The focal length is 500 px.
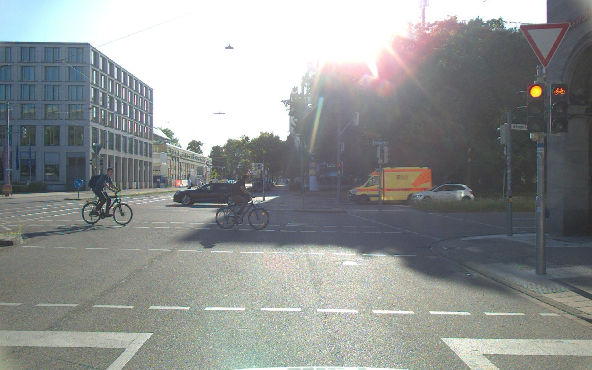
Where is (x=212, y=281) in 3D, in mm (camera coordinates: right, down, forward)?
(-1391, 1497, 7820)

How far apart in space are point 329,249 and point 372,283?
3949 millimetres

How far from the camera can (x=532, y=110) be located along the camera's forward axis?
27.9 ft

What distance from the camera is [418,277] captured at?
8.66m

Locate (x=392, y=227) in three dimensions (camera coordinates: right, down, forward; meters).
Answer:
(3.24, 1.55, 17.69)

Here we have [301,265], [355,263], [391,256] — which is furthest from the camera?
[391,256]

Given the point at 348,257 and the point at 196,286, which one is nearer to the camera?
the point at 196,286

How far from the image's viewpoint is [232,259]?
1009 cm

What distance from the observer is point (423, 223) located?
19084 mm

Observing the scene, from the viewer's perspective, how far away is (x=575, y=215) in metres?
13.7

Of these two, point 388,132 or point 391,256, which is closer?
point 391,256

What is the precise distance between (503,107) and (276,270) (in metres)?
39.6

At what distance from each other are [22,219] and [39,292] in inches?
581

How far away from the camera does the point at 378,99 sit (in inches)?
1840

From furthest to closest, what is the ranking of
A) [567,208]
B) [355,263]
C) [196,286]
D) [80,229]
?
[80,229], [567,208], [355,263], [196,286]

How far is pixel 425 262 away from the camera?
10.3 meters

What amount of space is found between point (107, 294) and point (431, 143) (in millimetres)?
39495

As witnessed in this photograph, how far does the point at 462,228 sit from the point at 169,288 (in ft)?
41.9

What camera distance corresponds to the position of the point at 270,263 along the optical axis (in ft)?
32.1

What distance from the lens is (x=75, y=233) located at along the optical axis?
1432cm

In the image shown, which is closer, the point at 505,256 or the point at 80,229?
the point at 505,256

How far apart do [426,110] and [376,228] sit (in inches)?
1037

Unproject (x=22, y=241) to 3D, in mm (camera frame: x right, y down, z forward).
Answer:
(-6499, 1318, 11612)
